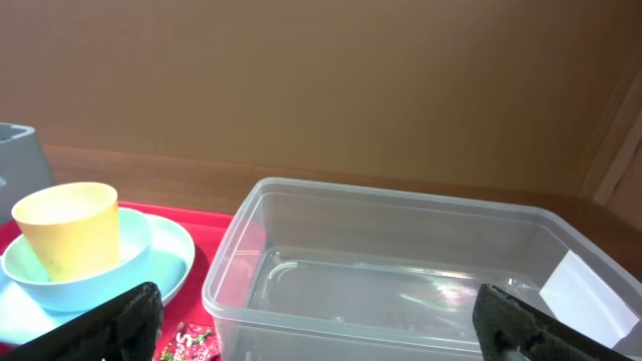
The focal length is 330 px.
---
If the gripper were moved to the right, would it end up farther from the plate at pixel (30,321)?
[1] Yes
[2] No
[1]

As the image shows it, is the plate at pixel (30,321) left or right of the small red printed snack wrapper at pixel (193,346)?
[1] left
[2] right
[1]

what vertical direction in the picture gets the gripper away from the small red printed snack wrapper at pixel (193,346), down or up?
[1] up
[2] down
[1]

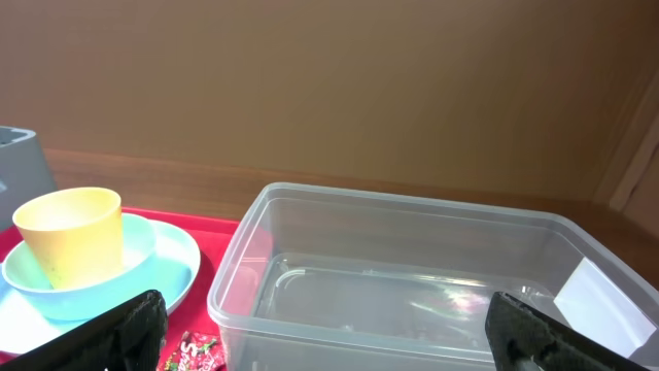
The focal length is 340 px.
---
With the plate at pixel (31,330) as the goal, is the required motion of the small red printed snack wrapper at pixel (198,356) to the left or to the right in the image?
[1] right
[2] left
[2]

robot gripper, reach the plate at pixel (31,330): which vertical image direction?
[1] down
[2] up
[1]

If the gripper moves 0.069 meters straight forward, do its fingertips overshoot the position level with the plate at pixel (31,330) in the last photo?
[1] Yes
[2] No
[2]

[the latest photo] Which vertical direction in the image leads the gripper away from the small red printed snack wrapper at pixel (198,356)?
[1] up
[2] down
[1]

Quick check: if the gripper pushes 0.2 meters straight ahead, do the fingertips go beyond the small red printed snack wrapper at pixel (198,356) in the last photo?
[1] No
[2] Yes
[2]

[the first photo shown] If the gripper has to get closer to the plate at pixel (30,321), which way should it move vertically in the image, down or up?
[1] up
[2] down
[2]

